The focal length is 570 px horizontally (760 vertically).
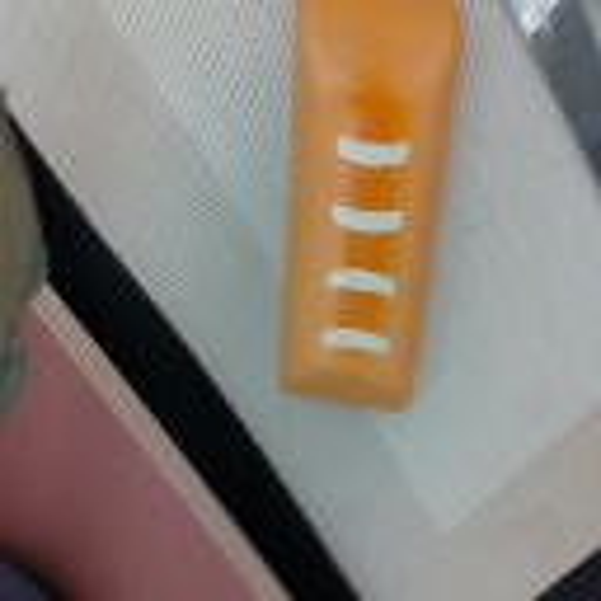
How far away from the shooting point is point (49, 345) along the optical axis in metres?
0.186

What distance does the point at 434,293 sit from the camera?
0.203m

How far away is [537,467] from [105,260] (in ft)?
0.558

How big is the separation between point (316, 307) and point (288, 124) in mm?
48

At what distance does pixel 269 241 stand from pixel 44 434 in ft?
0.298

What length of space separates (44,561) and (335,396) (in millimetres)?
116

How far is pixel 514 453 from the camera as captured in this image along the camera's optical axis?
0.713ft

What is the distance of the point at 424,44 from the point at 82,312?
137 mm

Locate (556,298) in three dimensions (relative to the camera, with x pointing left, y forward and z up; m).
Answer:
(-0.090, 0.202, 0.002)

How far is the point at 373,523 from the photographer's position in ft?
0.745

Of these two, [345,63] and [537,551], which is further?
[537,551]

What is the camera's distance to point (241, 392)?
0.708ft

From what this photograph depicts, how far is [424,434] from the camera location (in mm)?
217

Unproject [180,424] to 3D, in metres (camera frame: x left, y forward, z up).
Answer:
(0.046, 0.220, -0.034)

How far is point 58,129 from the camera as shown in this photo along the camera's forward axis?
195mm

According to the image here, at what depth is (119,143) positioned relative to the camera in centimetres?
19.6

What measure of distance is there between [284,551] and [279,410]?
0.154 ft

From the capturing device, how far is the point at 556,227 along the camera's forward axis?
0.643 ft

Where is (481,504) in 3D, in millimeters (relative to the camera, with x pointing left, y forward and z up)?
(-70, 223, -57)
